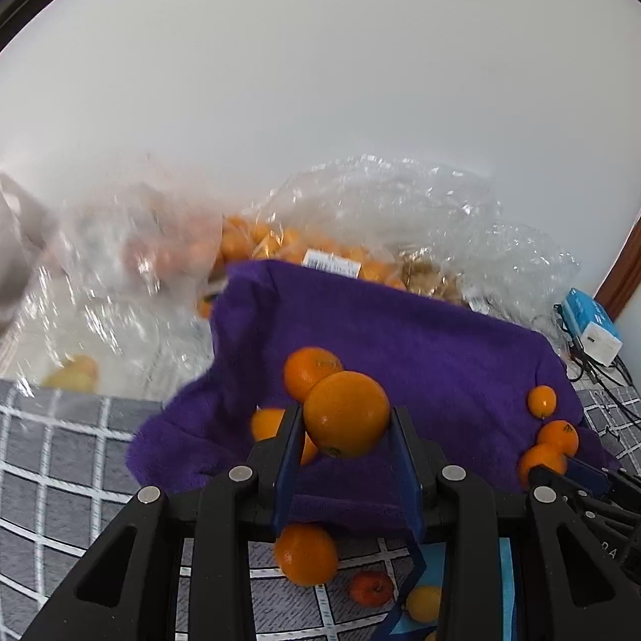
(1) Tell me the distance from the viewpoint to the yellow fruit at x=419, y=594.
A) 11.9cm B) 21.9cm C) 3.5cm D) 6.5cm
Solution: A)
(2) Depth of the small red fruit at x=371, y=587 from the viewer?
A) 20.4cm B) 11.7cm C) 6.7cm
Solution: B)
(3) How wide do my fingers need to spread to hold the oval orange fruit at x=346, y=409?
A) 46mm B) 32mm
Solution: B)
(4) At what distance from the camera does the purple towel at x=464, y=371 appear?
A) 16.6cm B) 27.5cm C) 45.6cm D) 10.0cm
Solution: B)
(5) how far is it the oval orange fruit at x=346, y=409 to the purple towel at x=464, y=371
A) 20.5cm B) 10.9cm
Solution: A)
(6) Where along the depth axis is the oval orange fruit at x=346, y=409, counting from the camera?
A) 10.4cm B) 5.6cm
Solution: A)
